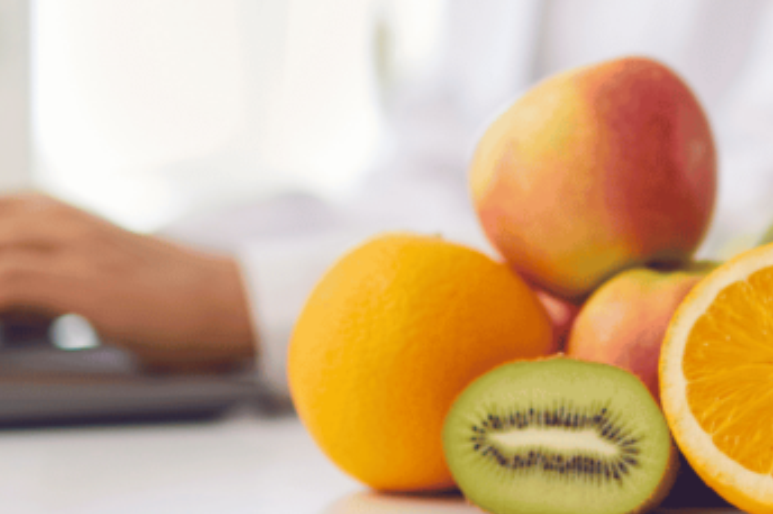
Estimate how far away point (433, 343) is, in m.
0.495
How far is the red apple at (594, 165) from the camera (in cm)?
50.9
